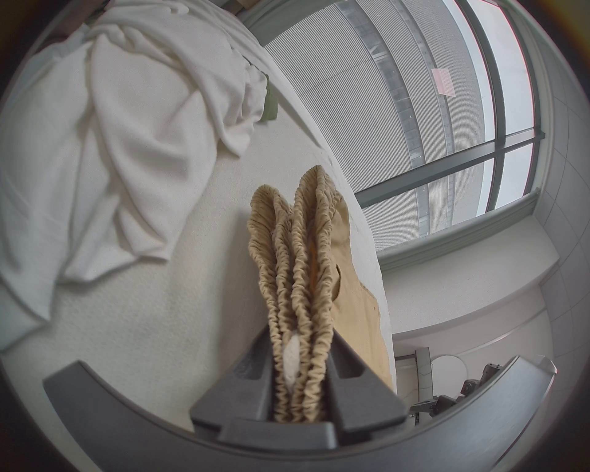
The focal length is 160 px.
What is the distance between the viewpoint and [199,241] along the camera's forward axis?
0.082m

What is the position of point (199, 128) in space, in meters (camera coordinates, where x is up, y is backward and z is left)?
(0.057, -0.067, 0.050)

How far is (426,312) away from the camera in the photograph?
1.315 metres

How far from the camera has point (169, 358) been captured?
0.048 metres

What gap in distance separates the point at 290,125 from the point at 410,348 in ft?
8.498

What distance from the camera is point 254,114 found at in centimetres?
13.5

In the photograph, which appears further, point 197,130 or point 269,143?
point 269,143

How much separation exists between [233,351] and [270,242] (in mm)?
68

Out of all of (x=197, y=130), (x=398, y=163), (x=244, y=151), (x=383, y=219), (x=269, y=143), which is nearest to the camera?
(x=197, y=130)

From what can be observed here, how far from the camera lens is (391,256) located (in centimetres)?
158.0

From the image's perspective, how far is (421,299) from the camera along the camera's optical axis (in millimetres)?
1411

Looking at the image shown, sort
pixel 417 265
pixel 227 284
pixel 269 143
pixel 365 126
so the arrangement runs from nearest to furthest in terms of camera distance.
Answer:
pixel 227 284
pixel 269 143
pixel 365 126
pixel 417 265

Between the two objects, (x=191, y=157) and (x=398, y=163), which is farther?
(x=398, y=163)

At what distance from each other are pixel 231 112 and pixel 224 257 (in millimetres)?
105

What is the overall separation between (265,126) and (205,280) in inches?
8.43

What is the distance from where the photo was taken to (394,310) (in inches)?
60.23

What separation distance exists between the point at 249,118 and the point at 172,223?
12.8cm

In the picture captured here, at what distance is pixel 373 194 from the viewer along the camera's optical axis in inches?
49.76

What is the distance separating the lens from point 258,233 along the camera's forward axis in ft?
0.285

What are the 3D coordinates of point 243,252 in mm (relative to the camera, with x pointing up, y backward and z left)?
(-12, -108, 35)

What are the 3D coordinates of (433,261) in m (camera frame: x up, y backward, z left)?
(-0.310, -1.514, -1.664)

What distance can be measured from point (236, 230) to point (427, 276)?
7.083 feet

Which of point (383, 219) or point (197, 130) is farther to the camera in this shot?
point (383, 219)
